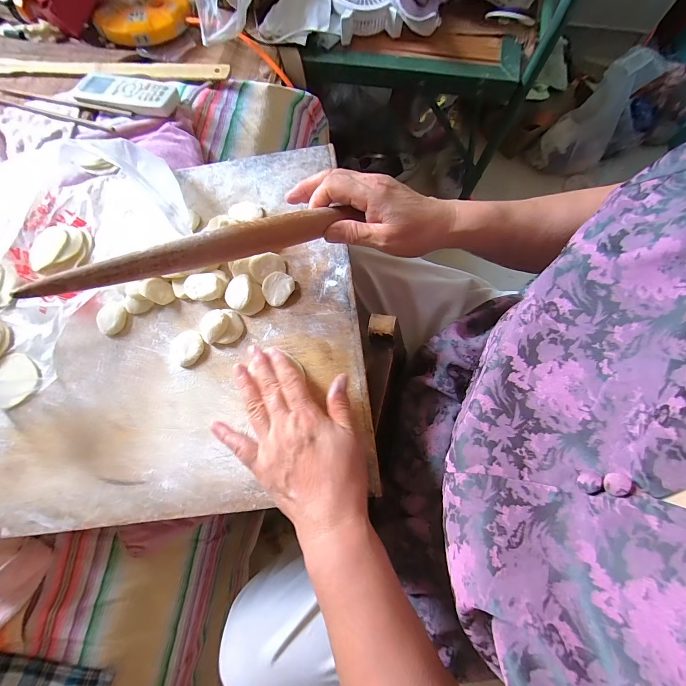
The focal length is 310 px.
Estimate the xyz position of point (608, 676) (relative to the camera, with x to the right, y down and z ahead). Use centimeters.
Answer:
(11.9, 15.0, 14.1)

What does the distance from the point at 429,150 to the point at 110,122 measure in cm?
90.4

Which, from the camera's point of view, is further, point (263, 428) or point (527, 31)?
point (527, 31)

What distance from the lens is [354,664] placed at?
19.6cm

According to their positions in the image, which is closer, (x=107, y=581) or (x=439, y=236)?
(x=439, y=236)

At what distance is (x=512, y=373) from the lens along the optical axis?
20.5cm

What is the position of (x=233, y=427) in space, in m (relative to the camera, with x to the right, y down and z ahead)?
(-0.105, 0.082, 0.302)

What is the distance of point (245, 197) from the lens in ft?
1.200

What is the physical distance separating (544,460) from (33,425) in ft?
1.500

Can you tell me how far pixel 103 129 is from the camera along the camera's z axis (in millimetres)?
444

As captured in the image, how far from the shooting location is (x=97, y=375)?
329 millimetres

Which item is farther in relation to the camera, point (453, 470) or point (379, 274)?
point (379, 274)

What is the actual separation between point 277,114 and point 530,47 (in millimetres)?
493

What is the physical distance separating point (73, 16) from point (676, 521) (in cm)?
99.4

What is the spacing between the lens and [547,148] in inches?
38.25

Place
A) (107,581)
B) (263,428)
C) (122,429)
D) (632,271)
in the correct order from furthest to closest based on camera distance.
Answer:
(107,581), (122,429), (263,428), (632,271)

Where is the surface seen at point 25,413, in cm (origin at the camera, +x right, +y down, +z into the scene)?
(-32.8, 7.3, 32.5)

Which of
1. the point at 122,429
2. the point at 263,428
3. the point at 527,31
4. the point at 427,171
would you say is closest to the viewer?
the point at 263,428

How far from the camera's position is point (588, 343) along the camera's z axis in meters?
0.196

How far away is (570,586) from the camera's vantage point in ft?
0.531

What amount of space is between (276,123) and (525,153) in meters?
0.878

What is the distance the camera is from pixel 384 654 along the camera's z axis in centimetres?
19.3

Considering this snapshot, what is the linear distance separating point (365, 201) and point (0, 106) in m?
0.625
